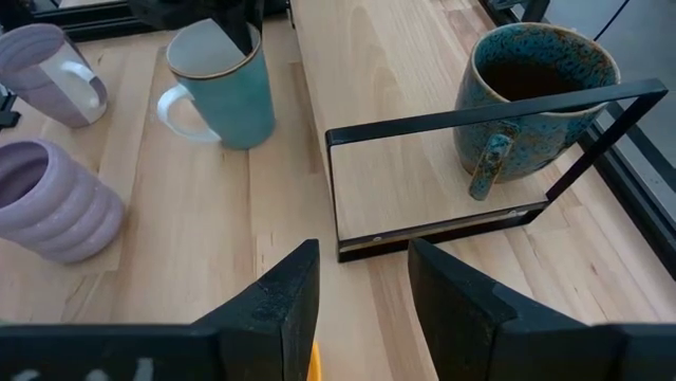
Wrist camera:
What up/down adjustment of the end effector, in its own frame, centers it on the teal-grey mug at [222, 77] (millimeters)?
up: 44
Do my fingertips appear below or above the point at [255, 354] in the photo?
above
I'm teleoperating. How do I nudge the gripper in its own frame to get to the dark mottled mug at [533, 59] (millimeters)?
right: 152, then up: 60, then forward: 207
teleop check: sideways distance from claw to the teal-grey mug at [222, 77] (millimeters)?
left: 117
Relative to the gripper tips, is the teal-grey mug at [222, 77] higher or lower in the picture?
higher
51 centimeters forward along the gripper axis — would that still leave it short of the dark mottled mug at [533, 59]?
no
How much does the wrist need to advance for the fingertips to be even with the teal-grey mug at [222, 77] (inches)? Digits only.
9.5
